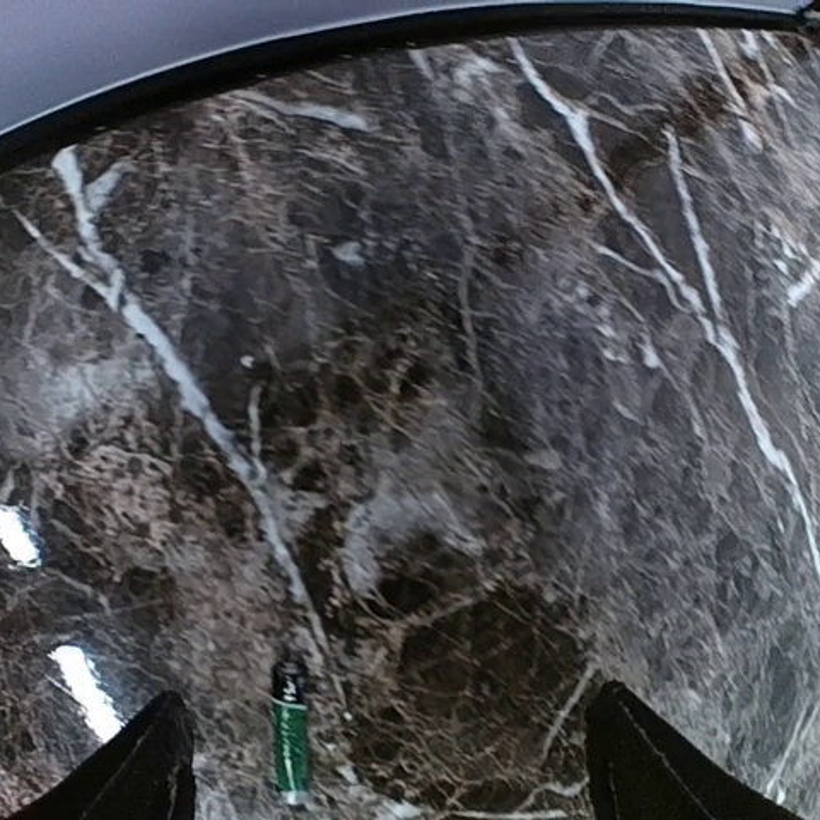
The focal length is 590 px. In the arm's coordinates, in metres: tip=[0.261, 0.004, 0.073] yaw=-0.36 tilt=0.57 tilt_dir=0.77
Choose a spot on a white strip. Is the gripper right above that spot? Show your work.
White strip: pixel (576, 118)
Going straight down, the gripper lands at: (332, 630)
Gap right in the image ≈ 0.090 m
Gap up in the image ≈ 0.166 m
Image right, in the arm's axes = (cos(yaw), sin(yaw)) = (cos(-0.36), sin(-0.36)) = (0.936, -0.352)
Image up, in the arm's axes = (-sin(yaw), cos(yaw)) = (0.352, 0.936)
Move = gap right · image right + gap up · image up = 0.090 · (0.936, -0.352) + 0.166 · (0.352, 0.936) = (0.143, 0.124) m
Goal = tip + move = (0.261, 0.004) + (0.143, 0.124) = (0.404, 0.128) m
Length of the move = √(0.143² + 0.124²) = 0.189 m
Lined up (within 0.02 m)? 0.189 ≥ 0.02, so no
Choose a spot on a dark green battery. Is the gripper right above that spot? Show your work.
Dark green battery: pixel (287, 675)
Going straight down, the gripper lands at: (332, 630)
Gap right in the image ≈ -0.014 m
Gap up in the image ≈ -0.009 m
Image right, in the arm's axes = (cos(yaw), sin(yaw)) = (cos(-0.36), sin(-0.36)) = (0.936, -0.352)
Image up, in the arm's axes = (-sin(yaw), cos(yaw)) = (0.352, 0.936)
Move = gap right · image right + gap up · image up = -0.014 · (0.936, -0.352) + (-0.009) · (0.352, 0.936) = (-0.016, -0.003) m
Goal = tip + move = (0.261, 0.004) + (-0.016, -0.003) = (0.245, 0.001) m
Length of the move = √((-0.016)² + (-0.003)²) = 0.016 m
Lined up (within 0.02 m)? 0.016 < 0.02, so yes
